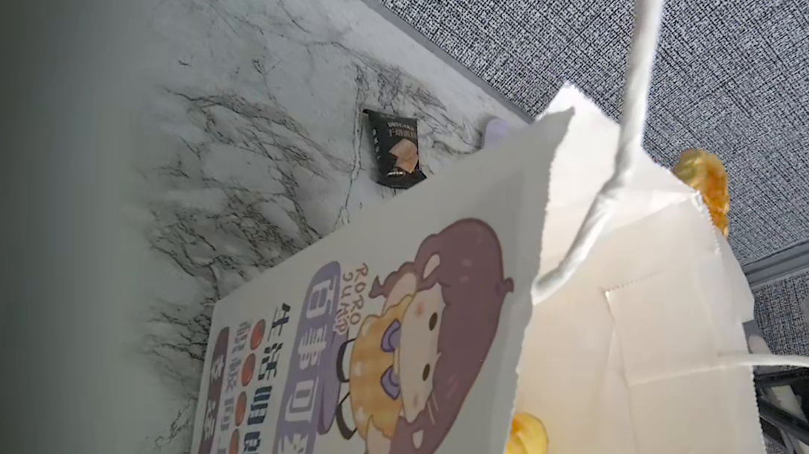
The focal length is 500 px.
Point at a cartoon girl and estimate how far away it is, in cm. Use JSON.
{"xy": [415, 353], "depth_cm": 13.6}
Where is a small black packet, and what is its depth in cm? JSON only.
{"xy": [395, 131], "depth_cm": 46.1}
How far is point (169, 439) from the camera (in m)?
0.292
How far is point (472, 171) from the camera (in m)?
0.141
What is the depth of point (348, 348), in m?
0.167
